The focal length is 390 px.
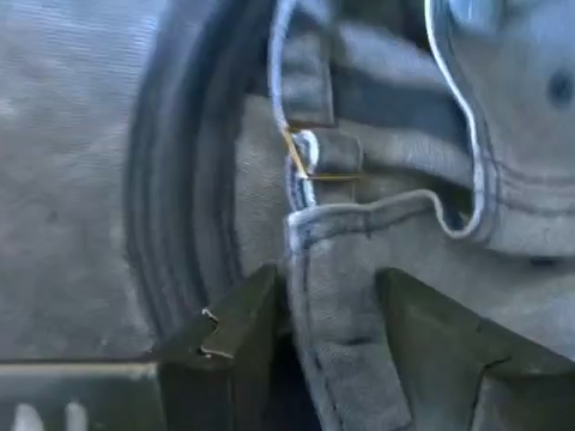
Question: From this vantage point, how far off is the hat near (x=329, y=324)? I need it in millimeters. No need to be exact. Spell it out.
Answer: Ninety-nine millimetres

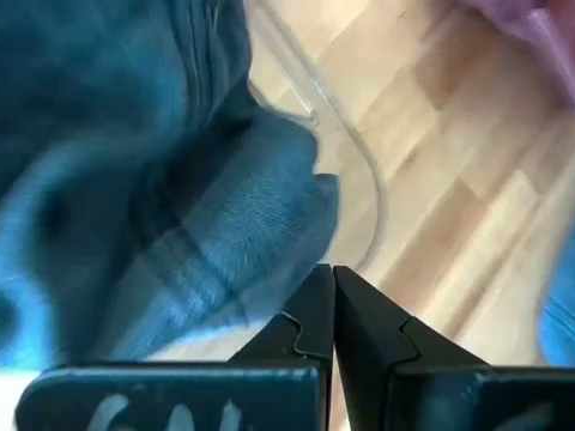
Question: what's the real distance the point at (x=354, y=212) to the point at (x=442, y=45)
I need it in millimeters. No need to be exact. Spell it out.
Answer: One hundred forty-one millimetres

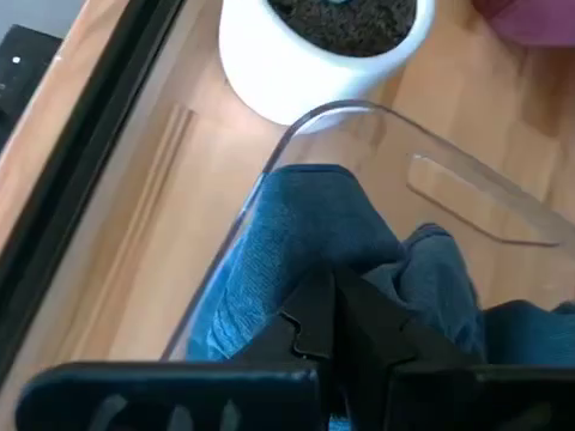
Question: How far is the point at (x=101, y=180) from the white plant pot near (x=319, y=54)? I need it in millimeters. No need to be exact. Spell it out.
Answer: One hundred twenty-six millimetres

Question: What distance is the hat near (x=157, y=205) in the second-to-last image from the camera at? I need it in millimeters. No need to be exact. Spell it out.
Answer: Two hundred nineteen millimetres

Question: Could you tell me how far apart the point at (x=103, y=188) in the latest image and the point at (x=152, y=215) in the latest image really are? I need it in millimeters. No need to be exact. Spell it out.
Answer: Twenty-eight millimetres

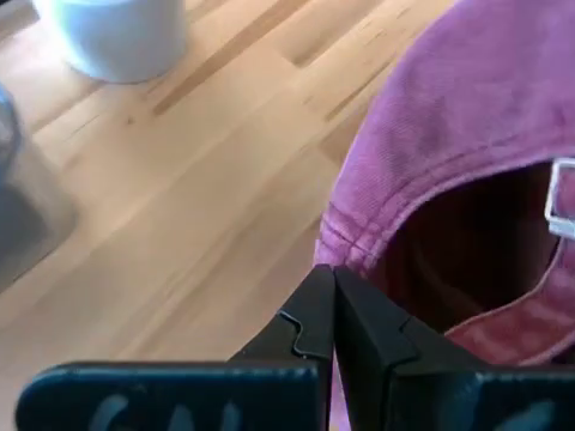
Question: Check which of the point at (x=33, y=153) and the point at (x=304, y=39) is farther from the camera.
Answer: The point at (x=304, y=39)

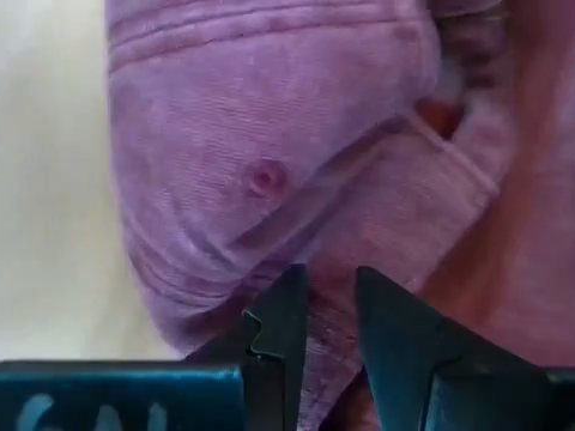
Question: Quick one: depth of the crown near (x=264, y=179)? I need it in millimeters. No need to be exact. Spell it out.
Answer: Ninety-two millimetres

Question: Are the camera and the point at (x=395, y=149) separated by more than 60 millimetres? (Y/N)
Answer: Y

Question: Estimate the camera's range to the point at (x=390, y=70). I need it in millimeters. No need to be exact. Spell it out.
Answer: Ninety-three millimetres

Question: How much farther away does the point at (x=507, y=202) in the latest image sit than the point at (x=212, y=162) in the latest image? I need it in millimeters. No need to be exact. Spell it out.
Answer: Forty-one millimetres

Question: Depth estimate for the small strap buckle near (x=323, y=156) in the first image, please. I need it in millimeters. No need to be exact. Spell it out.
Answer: One hundred two millimetres

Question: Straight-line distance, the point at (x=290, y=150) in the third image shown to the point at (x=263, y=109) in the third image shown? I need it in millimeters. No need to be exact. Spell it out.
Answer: Twenty-eight millimetres

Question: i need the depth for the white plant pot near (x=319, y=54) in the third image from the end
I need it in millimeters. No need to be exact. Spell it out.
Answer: One hundred sixty millimetres

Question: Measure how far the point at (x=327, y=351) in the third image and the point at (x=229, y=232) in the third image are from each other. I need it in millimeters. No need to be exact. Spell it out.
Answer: One hundred fifty-eight millimetres

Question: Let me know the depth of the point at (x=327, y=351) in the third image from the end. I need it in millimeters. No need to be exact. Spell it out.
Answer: Sixty-two millimetres

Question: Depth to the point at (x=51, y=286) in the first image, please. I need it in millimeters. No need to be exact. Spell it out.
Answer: Ninety-eight millimetres

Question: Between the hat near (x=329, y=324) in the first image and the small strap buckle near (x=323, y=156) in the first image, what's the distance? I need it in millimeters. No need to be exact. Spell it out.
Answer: Forty-four millimetres

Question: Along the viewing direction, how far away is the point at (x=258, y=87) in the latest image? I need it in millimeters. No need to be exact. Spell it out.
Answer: Eighty-nine millimetres

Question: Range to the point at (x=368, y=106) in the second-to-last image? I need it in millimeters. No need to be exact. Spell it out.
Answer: Three hundred twenty millimetres

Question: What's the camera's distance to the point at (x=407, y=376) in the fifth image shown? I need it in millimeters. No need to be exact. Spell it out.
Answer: Sixty-seven millimetres

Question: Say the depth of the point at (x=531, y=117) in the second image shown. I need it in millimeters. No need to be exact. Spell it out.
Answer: Three hundred fifteen millimetres

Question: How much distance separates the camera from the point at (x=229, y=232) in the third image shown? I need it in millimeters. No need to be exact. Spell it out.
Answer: Two hundred fifteen millimetres

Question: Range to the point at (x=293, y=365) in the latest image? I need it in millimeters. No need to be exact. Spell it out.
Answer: Sixty-eight millimetres

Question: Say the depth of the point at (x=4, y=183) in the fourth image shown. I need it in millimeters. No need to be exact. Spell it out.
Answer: Two hundred fifty-five millimetres

